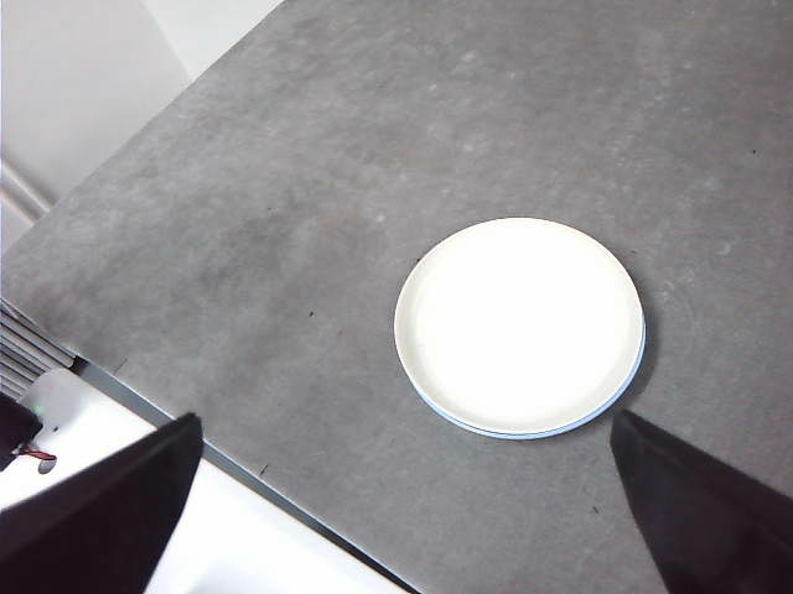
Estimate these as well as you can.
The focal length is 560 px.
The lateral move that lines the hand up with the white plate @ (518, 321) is 9.8 cm right.
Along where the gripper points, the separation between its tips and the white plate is 34.5 cm.
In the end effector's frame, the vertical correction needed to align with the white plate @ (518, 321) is 12.7 cm down.
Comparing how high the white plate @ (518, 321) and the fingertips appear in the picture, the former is higher.
